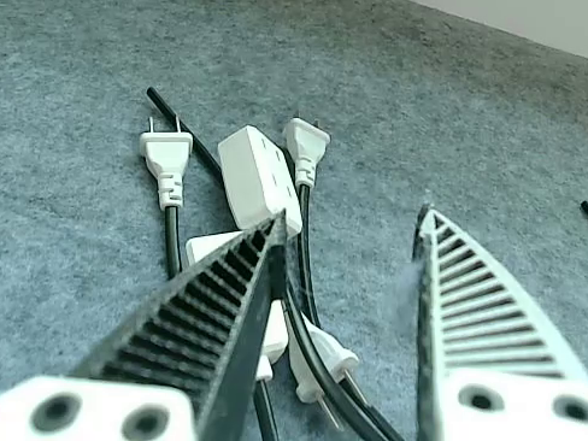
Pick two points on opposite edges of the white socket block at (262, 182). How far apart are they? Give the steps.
Real span ≈ 2.9 cm
Endpoints: (226, 195), (289, 174)
Span in pixels = √((289 - 226)² + (195 - 174)²) = 66 px
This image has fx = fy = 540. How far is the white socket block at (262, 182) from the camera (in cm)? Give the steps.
Depth = focal length · real span / span in pixels = 540 · 2.9 / 66 = 23.7 cm
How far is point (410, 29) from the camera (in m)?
0.401
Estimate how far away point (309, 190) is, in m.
0.248
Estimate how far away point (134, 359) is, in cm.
8.5
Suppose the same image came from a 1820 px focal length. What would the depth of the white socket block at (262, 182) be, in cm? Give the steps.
Depth = focal length · real span / span in pixels = 1820 · 2.9 / 66 = 80.0 cm
